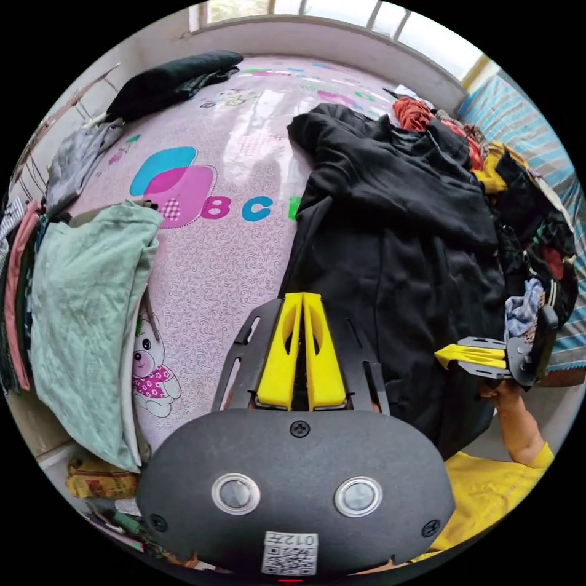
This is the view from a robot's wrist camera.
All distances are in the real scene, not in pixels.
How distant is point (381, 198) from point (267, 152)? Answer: 21.3 cm
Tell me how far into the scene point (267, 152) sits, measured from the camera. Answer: 25.0 cm
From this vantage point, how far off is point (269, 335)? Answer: 8.8 cm
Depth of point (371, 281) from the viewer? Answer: 21.5 cm
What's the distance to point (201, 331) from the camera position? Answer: 19.1 cm
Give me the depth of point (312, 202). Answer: 19.7 cm
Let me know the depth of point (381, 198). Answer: 20.7 cm
